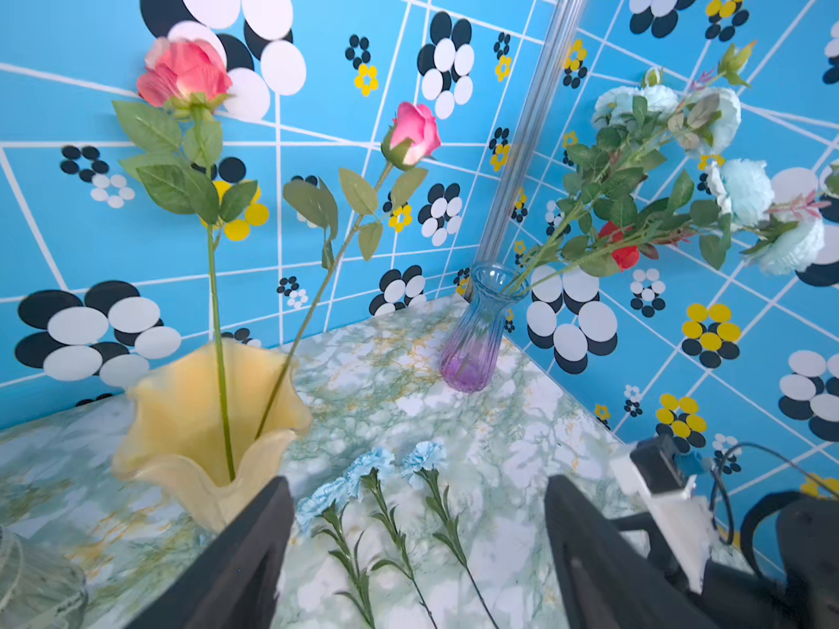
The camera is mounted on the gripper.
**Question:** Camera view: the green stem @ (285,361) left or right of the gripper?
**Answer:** I'd say left.

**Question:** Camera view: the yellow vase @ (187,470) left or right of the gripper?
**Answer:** I'd say left.

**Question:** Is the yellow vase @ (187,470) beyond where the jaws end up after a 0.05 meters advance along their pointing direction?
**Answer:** Yes

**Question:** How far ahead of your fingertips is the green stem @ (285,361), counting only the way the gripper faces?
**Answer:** 0.226 meters or so.

